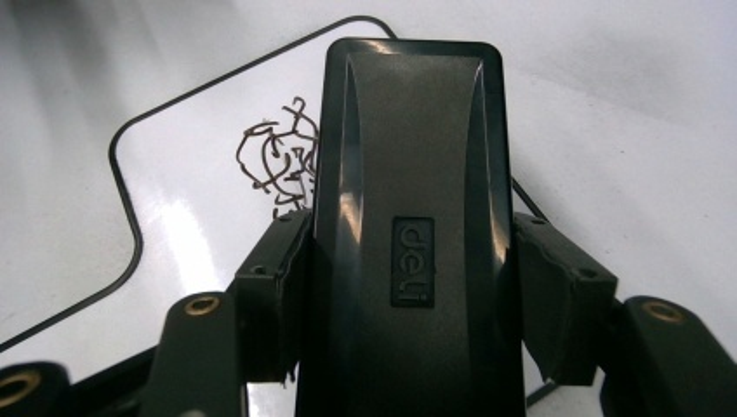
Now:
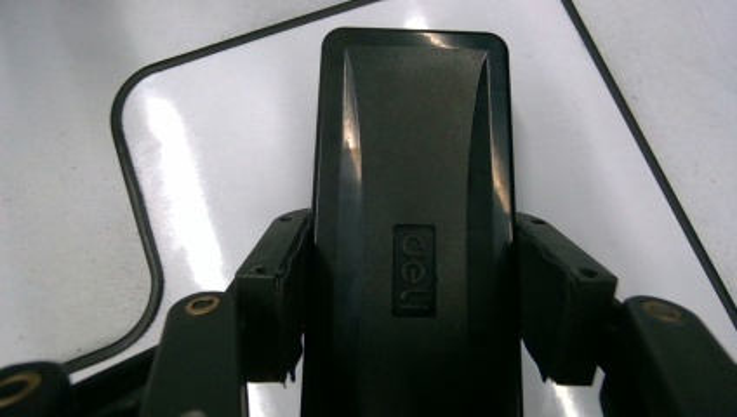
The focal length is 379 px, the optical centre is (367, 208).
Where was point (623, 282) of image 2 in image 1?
hidden
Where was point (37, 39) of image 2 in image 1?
[66, 119]
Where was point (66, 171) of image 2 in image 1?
[83, 191]
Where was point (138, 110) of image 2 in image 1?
[126, 147]
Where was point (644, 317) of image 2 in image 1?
on the gripper
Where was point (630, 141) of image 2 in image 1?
hidden
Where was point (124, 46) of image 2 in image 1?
[117, 113]
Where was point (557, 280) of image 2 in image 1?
on the gripper
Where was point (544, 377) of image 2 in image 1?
on the gripper
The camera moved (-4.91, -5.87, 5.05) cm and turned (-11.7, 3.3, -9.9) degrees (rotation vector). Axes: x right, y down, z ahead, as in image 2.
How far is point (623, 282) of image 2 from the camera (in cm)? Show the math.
Match in image 1: hidden, so can't triangulate
Depth ≈ 11.7 cm
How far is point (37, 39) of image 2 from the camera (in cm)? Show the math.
Match in image 1: (66, 119)
Lens distortion: small
Corrected for the turn = (66, 119) rotated by (11.7, -3.3, 9.9) degrees = (29, -37)
Shift in y = -37 − 39 = -76 px
Pixels from centre = -37 − 208 = -245 px
Depth = (focal length × move down − pixels from centre × move ahead) ÷ shift = (379 × (-5.87) − (-245) × 5.05) ÷ (-76) = (-2224.73 − (-1237.25)) ÷ (-76) = -987.48 ÷ (-76) = 13.0 cm
